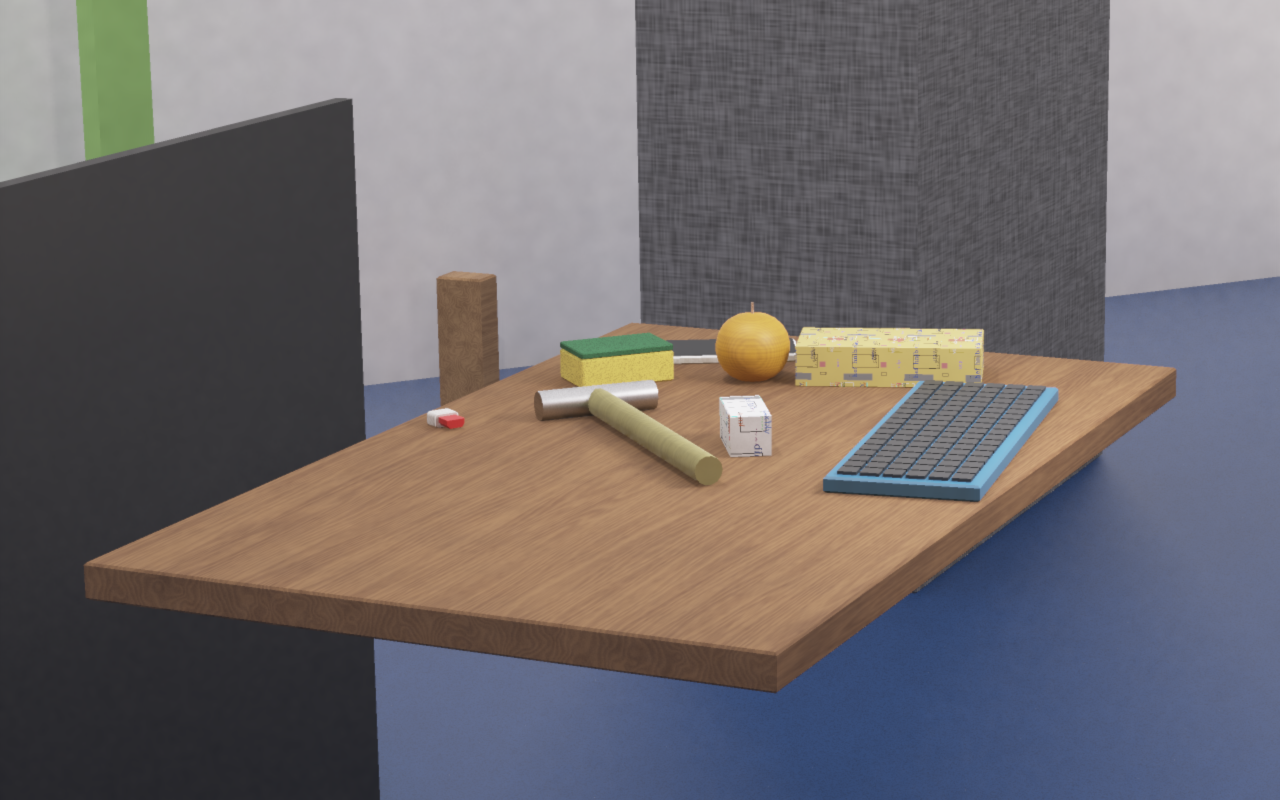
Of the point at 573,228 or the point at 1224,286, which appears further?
the point at 1224,286

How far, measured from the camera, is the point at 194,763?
316.7 centimetres

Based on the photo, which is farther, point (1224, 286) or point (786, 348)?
point (1224, 286)

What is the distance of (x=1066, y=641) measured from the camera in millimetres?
4249

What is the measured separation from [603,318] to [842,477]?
347.2cm

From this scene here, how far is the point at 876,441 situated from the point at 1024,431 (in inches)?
5.43

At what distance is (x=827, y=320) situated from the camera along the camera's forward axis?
444.1 centimetres

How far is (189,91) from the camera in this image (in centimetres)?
556.9

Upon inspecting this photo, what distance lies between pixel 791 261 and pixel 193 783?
5.101 ft

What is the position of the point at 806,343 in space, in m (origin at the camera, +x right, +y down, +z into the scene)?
(0.156, -0.053, 2.934)

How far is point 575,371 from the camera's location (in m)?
2.945

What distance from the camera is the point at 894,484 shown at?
254.0cm

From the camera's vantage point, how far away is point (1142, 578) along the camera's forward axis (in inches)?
178.34

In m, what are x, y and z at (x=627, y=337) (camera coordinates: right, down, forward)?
(-0.012, -0.060, 2.991)

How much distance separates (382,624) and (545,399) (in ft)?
1.811

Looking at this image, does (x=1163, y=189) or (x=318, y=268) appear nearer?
(x=318, y=268)

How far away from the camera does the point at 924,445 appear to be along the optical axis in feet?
8.657
